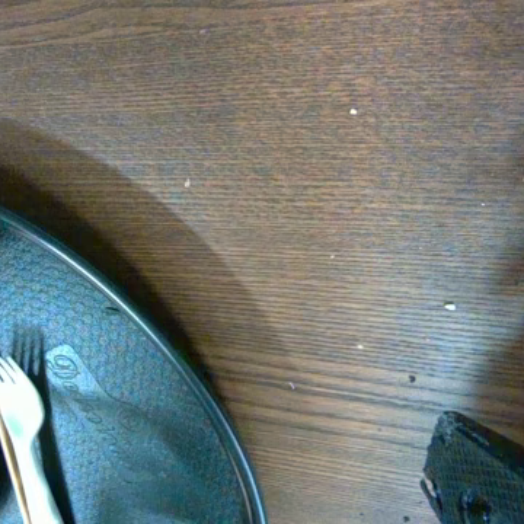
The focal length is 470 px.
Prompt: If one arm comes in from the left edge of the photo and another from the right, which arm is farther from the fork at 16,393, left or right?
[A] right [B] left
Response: A

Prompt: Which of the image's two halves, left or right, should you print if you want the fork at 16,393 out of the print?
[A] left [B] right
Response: B

